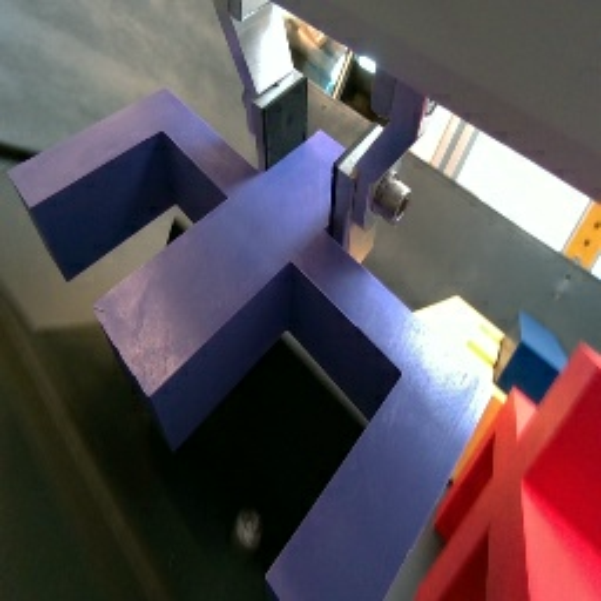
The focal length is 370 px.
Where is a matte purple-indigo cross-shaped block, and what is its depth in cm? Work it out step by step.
Pixel: (191, 322)
Opposite edges: (152, 411), (373, 277)
Apparent span = sqrt((373 - 152)**2 + (411 - 277)**2) = 258 px
Physical span ~ 9.6 cm
Distance from the camera = focal length * physical span / apparent span = 370 * 9.6 / 258 = 13.8 cm
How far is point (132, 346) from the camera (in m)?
0.135
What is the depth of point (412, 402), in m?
0.131
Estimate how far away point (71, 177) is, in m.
0.179
